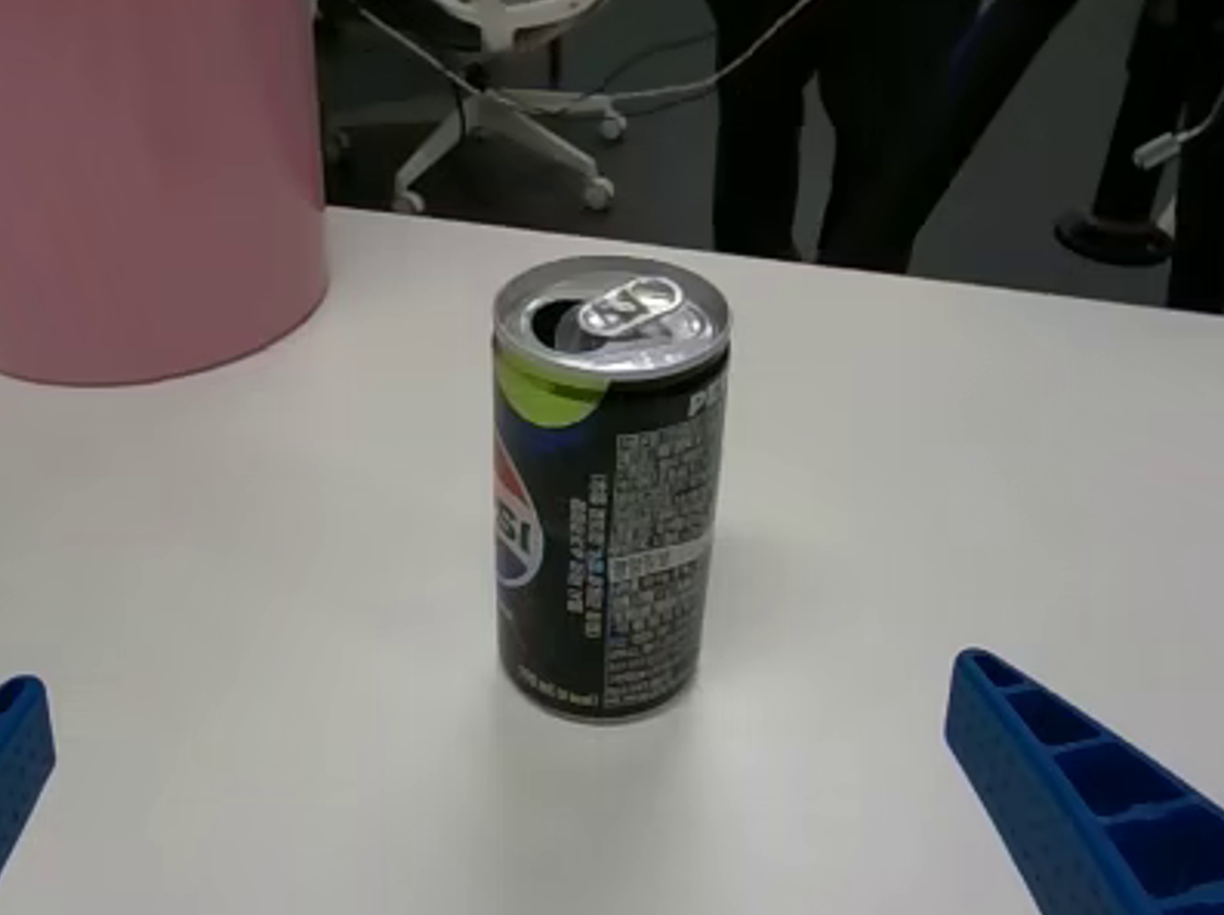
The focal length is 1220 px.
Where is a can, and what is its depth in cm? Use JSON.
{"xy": [608, 491], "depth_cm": 26.1}
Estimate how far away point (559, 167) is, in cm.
275.1
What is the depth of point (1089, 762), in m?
0.126
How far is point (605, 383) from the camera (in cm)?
24.7
